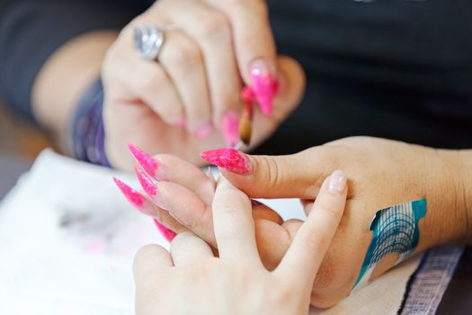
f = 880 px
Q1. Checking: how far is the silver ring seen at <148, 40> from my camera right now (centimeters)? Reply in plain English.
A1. The silver ring seen at <148, 40> has a depth from the camera of 56.3 cm.

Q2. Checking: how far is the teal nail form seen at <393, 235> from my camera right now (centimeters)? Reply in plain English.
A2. The teal nail form seen at <393, 235> has a depth from the camera of 43.8 cm.

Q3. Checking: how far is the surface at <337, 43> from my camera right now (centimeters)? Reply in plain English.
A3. The surface at <337, 43> has a depth from the camera of 69.0 cm.

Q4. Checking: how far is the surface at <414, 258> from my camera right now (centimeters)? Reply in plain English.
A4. The surface at <414, 258> has a depth from the camera of 47.7 cm.

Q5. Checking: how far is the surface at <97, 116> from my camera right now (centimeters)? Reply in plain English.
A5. The surface at <97, 116> has a depth from the camera of 66.6 cm.

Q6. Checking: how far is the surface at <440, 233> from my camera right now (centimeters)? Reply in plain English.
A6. The surface at <440, 233> has a depth from the camera of 46.7 cm.

